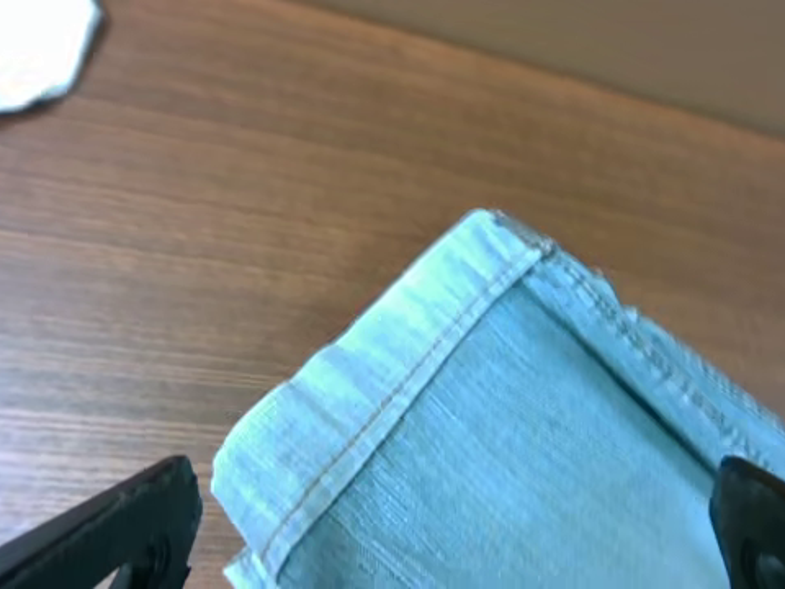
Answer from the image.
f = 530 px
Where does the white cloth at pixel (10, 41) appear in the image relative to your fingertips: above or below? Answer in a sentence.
In the image, the white cloth at pixel (10, 41) is above the fingertips.
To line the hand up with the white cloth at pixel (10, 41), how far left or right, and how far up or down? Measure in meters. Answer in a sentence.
Shift 0.201 meters left and 0.071 meters up.
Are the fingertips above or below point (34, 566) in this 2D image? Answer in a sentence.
The fingertips appear above point (34, 566) in the 2D image.
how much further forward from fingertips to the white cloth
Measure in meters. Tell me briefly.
Approximately 0.191 meters.
